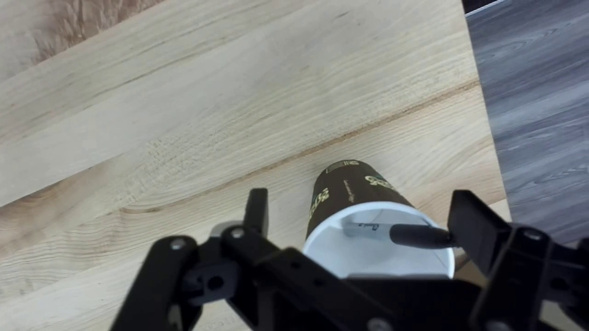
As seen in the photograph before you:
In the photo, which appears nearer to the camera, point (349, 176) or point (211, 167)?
point (349, 176)

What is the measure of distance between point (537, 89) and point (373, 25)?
117.0 centimetres

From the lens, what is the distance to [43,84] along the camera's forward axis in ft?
0.850

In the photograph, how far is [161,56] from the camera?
9.93 inches

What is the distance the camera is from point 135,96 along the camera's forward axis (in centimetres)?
26.3

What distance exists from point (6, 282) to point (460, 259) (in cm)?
43.4

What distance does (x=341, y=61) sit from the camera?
254mm

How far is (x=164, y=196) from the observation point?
0.293 meters

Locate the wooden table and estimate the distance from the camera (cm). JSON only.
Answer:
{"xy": [220, 92], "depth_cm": 26.2}

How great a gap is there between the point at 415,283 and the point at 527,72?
1.295 m

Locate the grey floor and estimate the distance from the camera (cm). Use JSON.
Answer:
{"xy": [543, 115], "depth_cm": 116.3}

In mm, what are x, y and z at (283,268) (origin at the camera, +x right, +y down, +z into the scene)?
(-4, 27, 89)

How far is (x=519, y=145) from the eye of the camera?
1206mm

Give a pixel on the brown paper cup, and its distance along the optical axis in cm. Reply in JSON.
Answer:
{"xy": [352, 186], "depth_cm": 21.3}

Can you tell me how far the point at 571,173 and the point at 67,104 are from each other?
154.2 centimetres

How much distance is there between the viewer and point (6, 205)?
29.5 centimetres

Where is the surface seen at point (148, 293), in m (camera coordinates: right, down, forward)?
(-0.038, 0.032, 0.086)

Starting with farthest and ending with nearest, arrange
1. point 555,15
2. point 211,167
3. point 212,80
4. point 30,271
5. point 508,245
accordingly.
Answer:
point 555,15 → point 30,271 → point 211,167 → point 212,80 → point 508,245

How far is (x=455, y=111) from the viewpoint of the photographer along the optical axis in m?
0.269

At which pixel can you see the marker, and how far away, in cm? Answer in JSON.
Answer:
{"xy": [416, 235], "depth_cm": 19.2}

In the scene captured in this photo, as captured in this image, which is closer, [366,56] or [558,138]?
[366,56]
